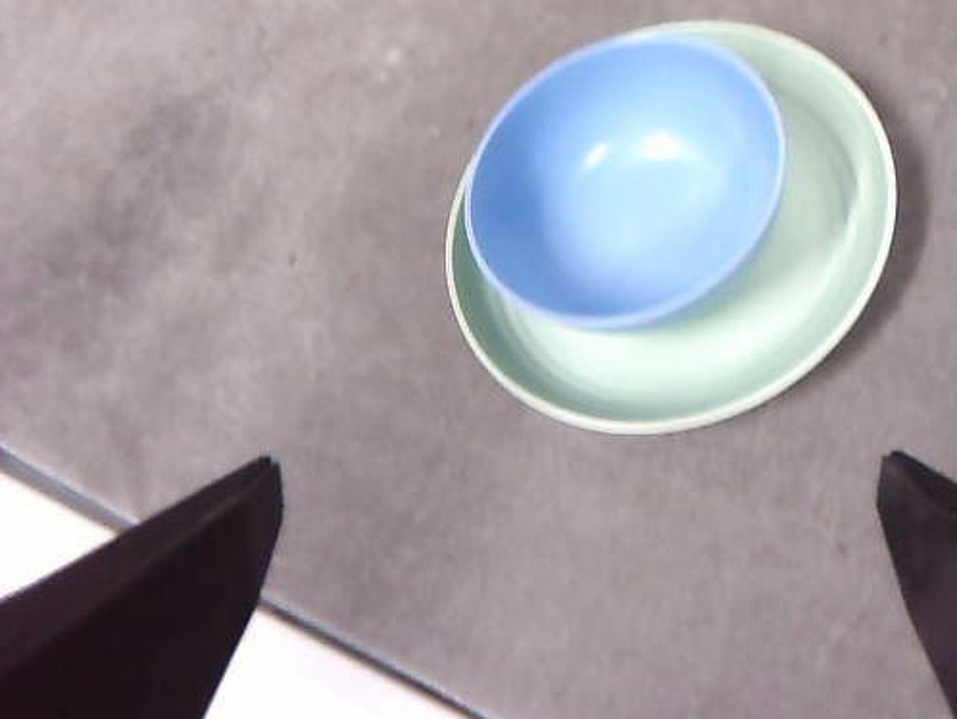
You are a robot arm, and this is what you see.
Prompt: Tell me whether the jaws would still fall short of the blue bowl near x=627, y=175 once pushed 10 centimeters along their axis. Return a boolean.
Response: true

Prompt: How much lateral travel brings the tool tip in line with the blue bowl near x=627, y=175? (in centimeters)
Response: right: 2.2 centimeters

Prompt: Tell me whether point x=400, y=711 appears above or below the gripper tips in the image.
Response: below

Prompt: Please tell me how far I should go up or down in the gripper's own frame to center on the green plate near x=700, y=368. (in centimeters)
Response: down: 9.7 centimeters

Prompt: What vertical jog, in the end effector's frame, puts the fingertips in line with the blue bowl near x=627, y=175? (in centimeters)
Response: down: 3.4 centimeters

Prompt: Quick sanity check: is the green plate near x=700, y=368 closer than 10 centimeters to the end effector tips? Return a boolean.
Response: false

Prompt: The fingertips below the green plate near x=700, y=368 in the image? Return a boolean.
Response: true

